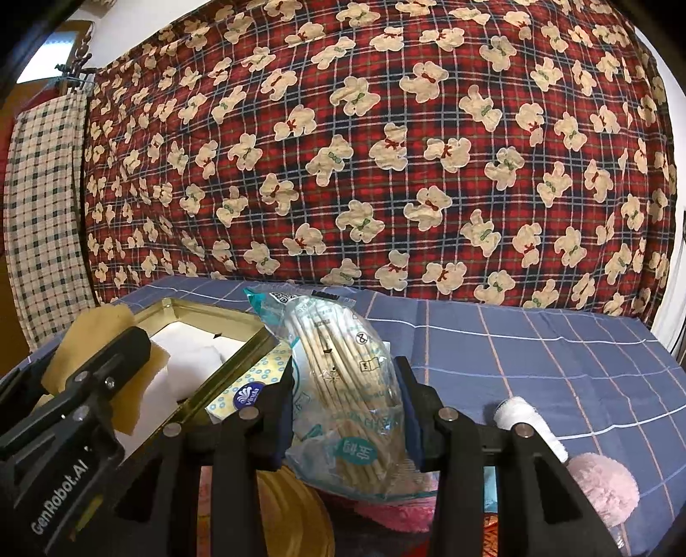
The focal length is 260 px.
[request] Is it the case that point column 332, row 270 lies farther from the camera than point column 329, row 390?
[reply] Yes
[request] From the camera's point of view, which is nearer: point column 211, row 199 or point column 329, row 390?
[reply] point column 329, row 390
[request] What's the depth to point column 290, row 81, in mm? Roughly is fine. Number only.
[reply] 321
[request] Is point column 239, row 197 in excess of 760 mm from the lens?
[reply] No
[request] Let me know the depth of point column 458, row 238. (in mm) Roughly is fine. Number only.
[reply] 389
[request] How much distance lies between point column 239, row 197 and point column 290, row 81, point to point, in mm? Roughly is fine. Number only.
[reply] 229
